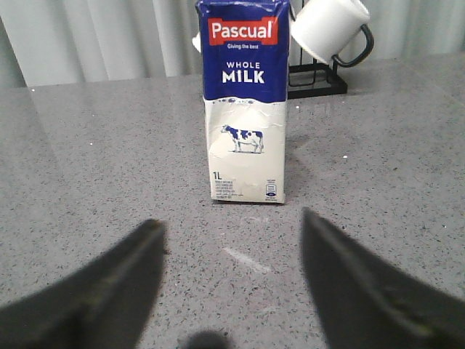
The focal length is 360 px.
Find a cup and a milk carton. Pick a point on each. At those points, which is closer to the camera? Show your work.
Cup: at (325, 25), depth ≈ 50.5 cm
Milk carton: at (244, 34), depth ≈ 28.1 cm
Compare the depths: 28.1 < 50.5
Closer: milk carton
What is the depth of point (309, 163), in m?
0.422
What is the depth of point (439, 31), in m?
0.720
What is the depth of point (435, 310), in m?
0.061
